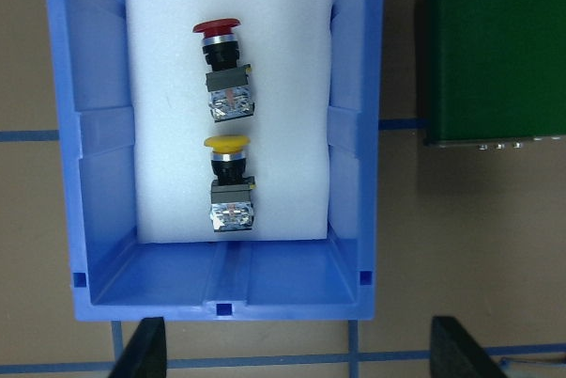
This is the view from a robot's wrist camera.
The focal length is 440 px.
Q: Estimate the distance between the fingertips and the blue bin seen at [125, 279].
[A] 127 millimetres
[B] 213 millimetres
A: B
